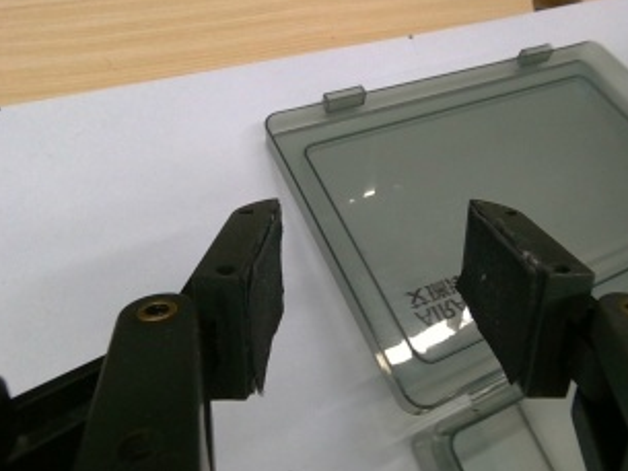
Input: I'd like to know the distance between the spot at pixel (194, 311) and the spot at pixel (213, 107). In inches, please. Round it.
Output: 6 in
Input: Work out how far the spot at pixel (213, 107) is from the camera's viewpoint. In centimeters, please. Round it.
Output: 21 cm
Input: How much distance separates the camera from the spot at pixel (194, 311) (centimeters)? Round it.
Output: 8 cm
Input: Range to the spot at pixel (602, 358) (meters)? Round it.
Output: 0.07 m
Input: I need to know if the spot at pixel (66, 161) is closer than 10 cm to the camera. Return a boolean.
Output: false
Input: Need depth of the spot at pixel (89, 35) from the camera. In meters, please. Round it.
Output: 0.24 m
